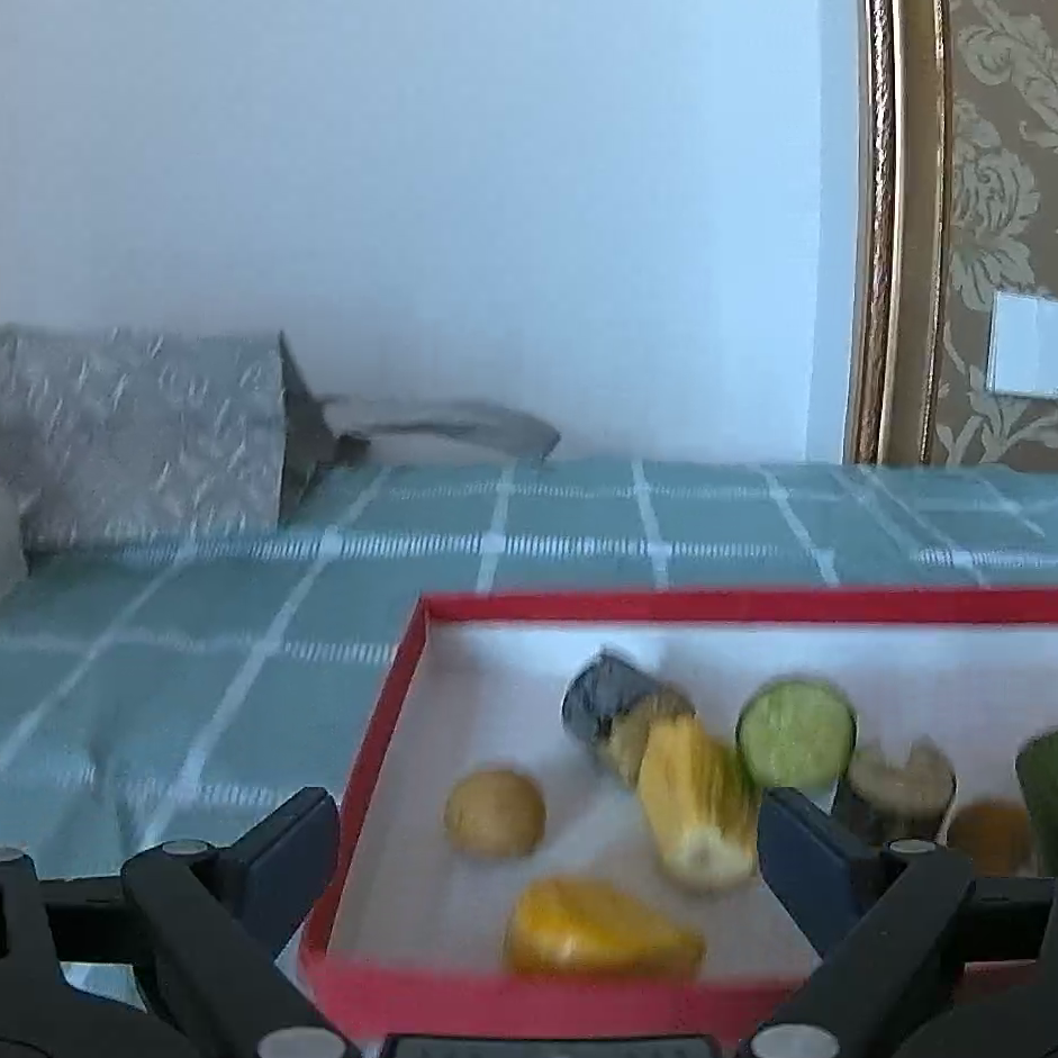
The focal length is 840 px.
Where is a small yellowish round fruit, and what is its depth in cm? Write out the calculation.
Position in the image: (495, 811)
Endpoints: (442, 814), (548, 814)
Apparent span = 548 - 442 = 106 px
Physical span: about 3.0 cm
Depth = focal length * physical span / apparent span = 840 * 3.0 / 106 = 23.8 cm
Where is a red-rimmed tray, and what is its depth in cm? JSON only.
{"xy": [785, 608], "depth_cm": 33.6}
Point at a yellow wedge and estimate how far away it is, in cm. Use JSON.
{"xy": [599, 932], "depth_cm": 18.2}
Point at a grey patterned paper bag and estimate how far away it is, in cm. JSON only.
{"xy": [110, 426], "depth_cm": 44.5}
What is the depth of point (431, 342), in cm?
73.6
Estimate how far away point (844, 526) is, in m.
0.498
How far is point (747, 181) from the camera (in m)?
0.678
